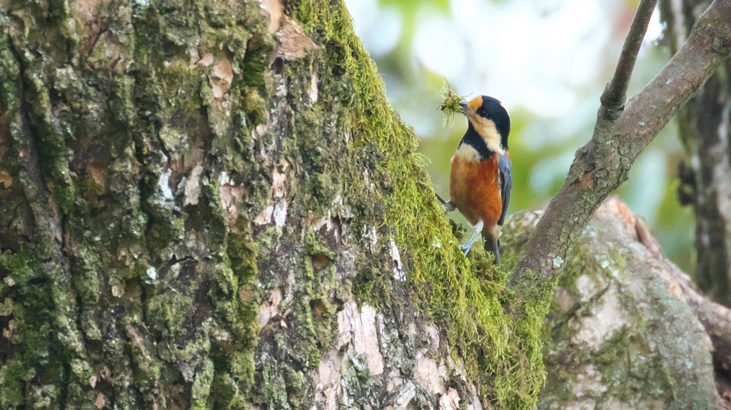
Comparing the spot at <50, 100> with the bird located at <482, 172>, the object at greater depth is the bird located at <482, 172>.
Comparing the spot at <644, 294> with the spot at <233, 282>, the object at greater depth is the spot at <644, 294>.
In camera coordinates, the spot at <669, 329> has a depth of 15.8 inches.
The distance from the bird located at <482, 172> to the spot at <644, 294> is 5.2 inches.
